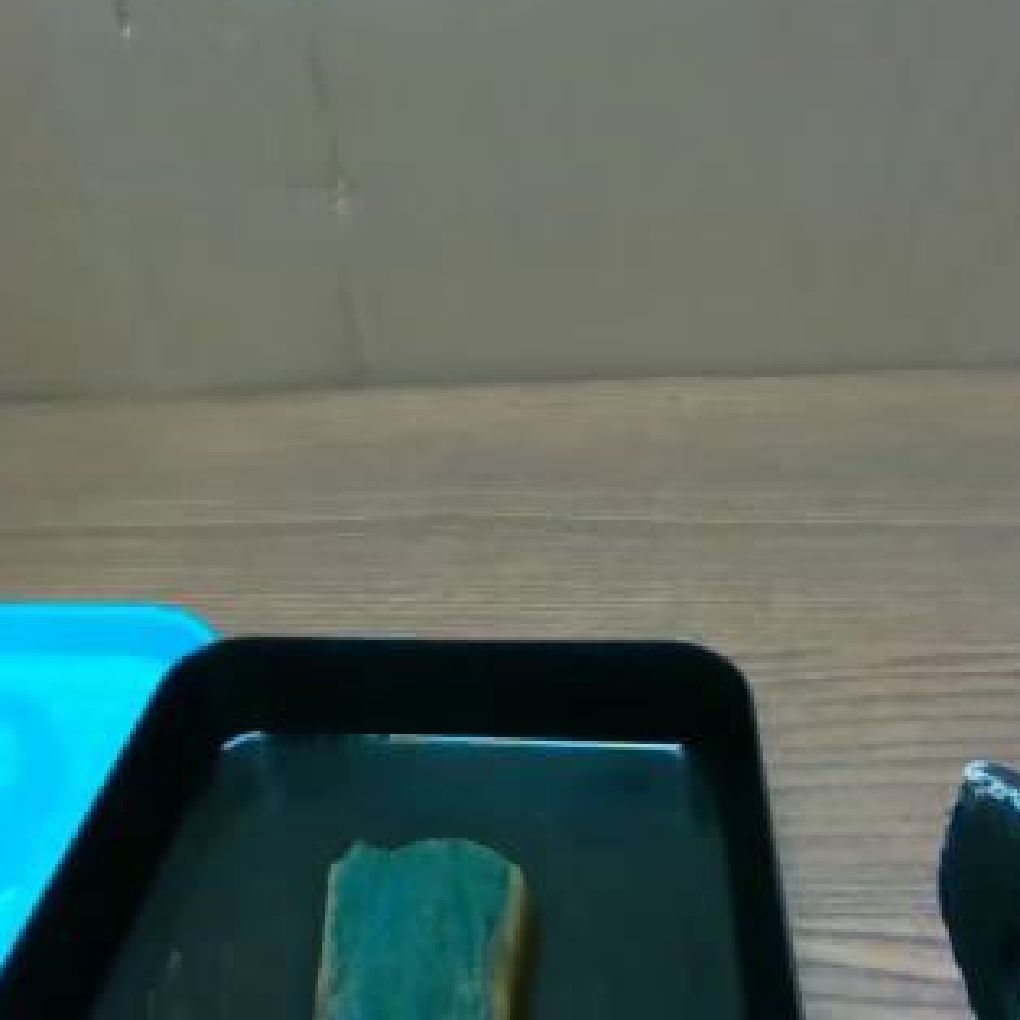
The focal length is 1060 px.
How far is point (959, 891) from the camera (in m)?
0.092
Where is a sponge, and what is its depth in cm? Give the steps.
Location: (427, 933)
Opposite edges: (323, 929), (524, 929)
Apparent span = 524 − 323 = 201 px
Actual span ≈ 5.1 cm
Depth = focal length × actual span / apparent span = 1060 × 5.1 / 201 = 26.9 cm
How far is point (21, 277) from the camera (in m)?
0.656
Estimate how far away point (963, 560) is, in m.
0.432
